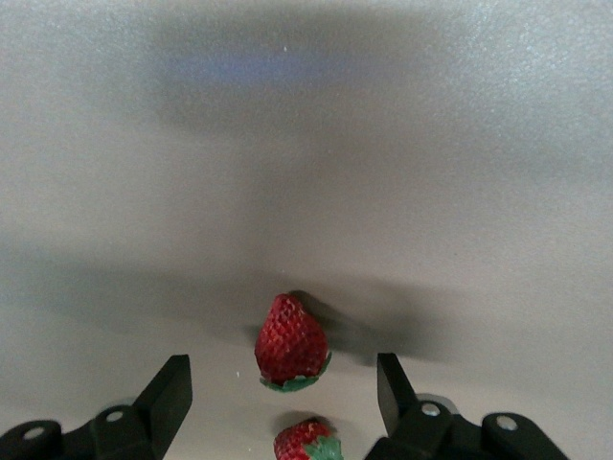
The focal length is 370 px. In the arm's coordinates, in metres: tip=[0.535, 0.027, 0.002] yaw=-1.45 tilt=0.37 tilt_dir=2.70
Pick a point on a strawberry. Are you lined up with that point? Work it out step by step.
Strawberry: pixel (292, 359)
Where the gripper would land: (284, 366)
Error right in the picture: about 0.007 m
Error up in the picture: about 0.018 m
Picture right, in the arm's axes = (cos(yaw), sin(yaw)) = (cos(-1.45), sin(-1.45)) = (0.121, -0.993)
Picture up, in the arm's axes = (-sin(yaw), cos(yaw)) = (0.993, 0.121)
Move = error right * picture right + error up * picture up = 0.007 * (0.121, -0.993) + 0.018 * (0.993, 0.121) = (0.019, -0.005) m
Target = tip + move = (0.535, 0.027) + (0.019, -0.005) = (0.554, 0.022) m
Length of the move = sqrt(0.019^2 + (-0.005)^2) = 0.01965 m
Lined up (within 0.02 m)? 0.01965 < 0.02, so yes
